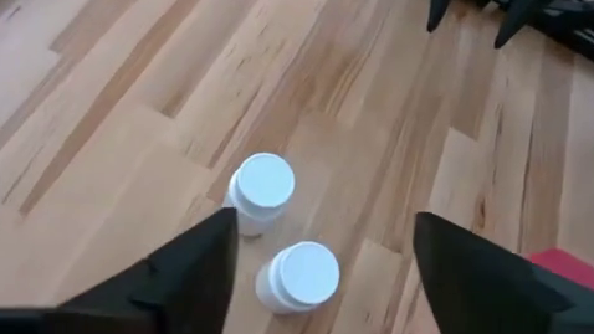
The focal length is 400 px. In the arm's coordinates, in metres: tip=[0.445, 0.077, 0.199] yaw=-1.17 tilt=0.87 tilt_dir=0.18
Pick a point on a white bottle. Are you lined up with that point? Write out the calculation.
White bottle: pixel (297, 281)
Going straight down, the gripper lands at: (240, 319)
Offset right in the picture ≈ 0.023 m
Offset up in the picture ≈ 0.014 m
Picture right, in the arm's axes = (cos(yaw), sin(yaw)) = (cos(-1.17), sin(-1.17)) = (0.390, -0.921)
Picture up, in the arm's axes = (-sin(yaw), cos(yaw)) = (0.921, 0.390)
Move = offset right · picture right + offset up · picture up = 0.023 · (0.390, -0.921) + 0.014 · (0.921, 0.390) = (0.022, -0.016) m
Target = tip + move = (0.445, 0.077) + (0.022, -0.016) = (0.467, 0.061) m
Length of the move = √(0.022² + (-0.016)²) = 0.027 m
Lined up (within 0.02 m)? 0.027 ≥ 0.02, so no
